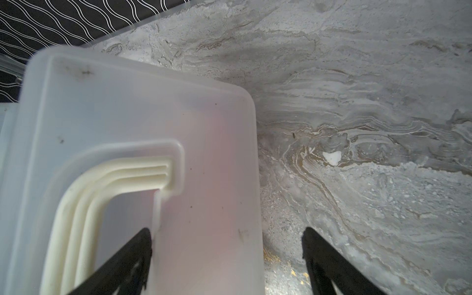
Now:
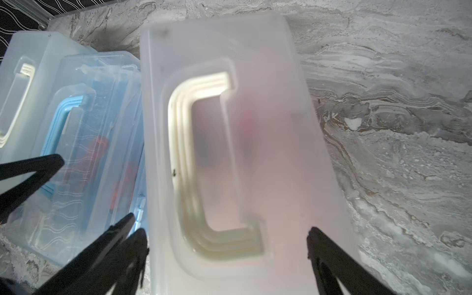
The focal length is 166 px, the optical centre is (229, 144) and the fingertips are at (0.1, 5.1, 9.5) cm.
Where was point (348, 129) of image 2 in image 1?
[328, 164]
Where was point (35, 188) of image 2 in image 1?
out of view
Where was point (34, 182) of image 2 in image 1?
out of view
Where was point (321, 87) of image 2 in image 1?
[295, 120]
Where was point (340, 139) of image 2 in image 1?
[320, 177]
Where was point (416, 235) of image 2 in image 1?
[416, 285]
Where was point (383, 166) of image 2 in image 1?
[371, 205]
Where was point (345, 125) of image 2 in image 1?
[324, 160]
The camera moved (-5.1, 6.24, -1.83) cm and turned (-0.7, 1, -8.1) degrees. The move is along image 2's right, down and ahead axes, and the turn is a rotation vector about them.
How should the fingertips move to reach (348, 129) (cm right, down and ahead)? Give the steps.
In image 1: (328, 164)
Lens distortion: small
Corrected for the turn = (328, 164) rotated by (0.7, -1, 8.1) degrees = (320, 175)
Disparity in y = 175 - 129 = 46 px
Pixels from centre = 175 - 144 = 31 px
Depth = (focal length * move down - pixels from centre * move ahead) / disparity = (166 * 6.24 - 31 * (-1.83)) / 46 = (1035.84 - (-56.73)) / 46 = 1092.57 / 46 = 23.8 cm
Right of the camera ~ 17.2 cm
Down from the camera ~ -2.1 cm
Offset = (right, down, depth) - fingertips = (17.2, -2.1, 23.8) - (0.1, 5.1, 9.5) = (17.1, -7.2, 14.3) cm
Between the fingers? no
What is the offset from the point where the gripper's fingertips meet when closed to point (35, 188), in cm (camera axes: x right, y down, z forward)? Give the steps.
In image 1: out of view, so can't triangulate
Depth by eye ~ 13.6 cm
Right of the camera ~ -15.9 cm
Down from the camera ~ 3.4 cm
Offset = (right, down, depth) - fingertips = (-15.9, 3.4, 13.6) - (0.1, 5.1, 9.5) = (-16.0, -1.7, 4.1) cm
Between the fingers? no
